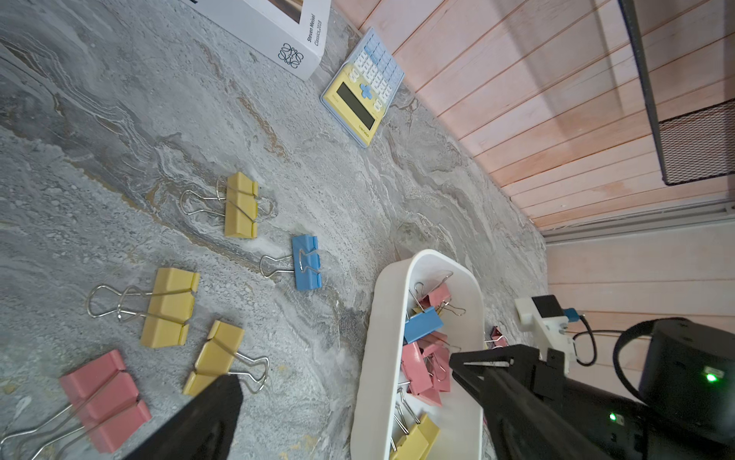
Measure how far the blue binder clip at (x=304, y=245) is from the gripper's fingertips. Answer: about 6.6in
Measure how far the shallow white plastic storage box at (x=458, y=417) is from the gripper's fingertips. Answer: about 12.0in
Measure how far the pink binder clip at (x=100, y=388) is from the gripper's fingertips. Answer: about 6.6in
